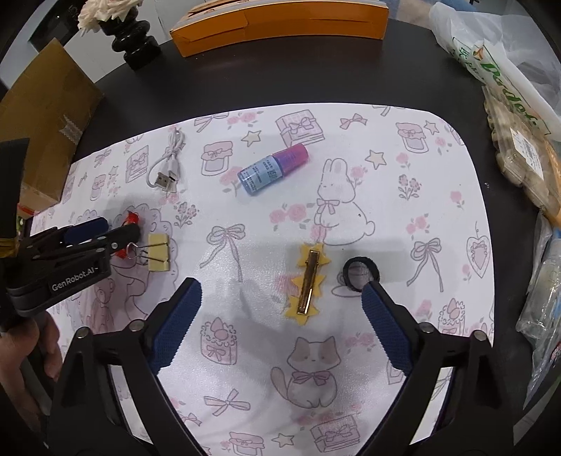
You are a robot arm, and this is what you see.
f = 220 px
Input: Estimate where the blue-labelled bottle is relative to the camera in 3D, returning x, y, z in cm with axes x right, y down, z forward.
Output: [-0.6, -3.8, 15.6]
